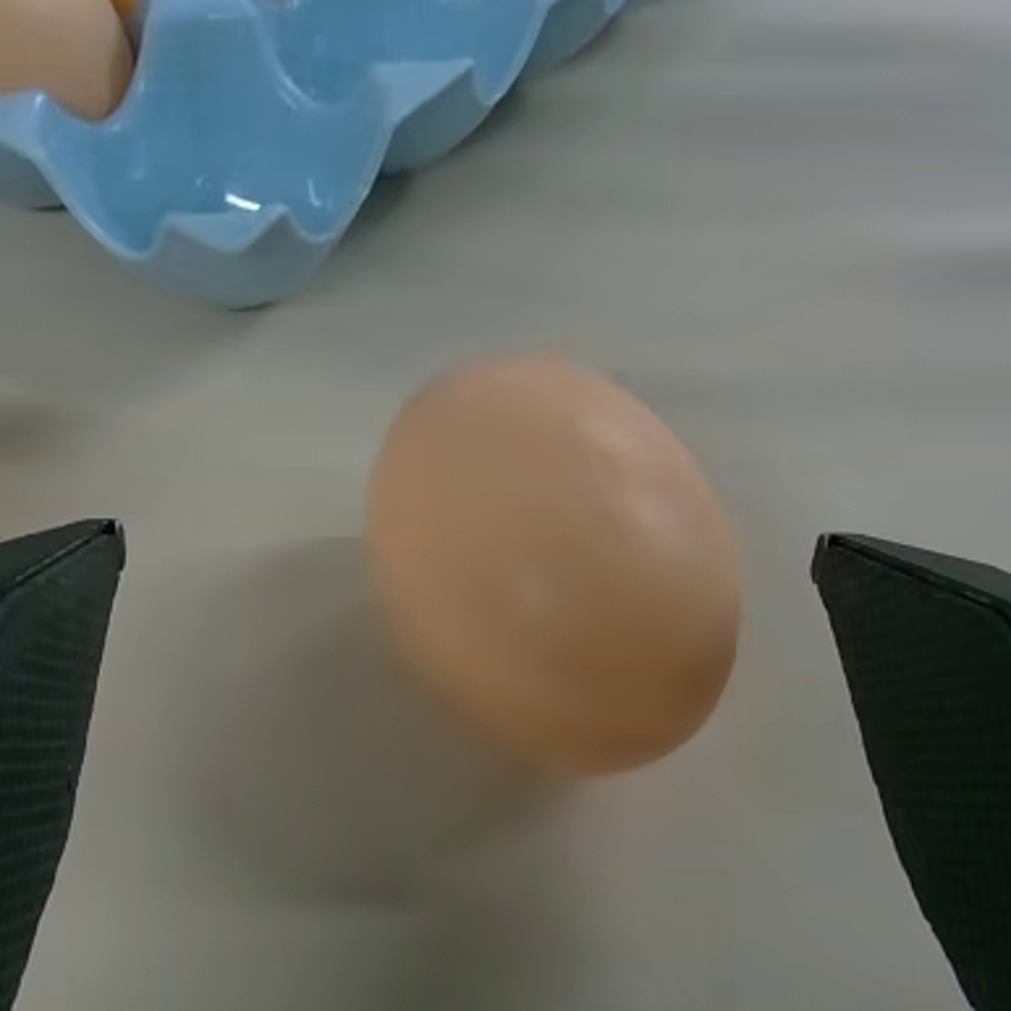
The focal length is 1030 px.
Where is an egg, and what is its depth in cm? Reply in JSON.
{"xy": [548, 538], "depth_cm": 10.4}
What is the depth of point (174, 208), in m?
0.178
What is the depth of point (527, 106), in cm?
21.5
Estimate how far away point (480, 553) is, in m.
0.107
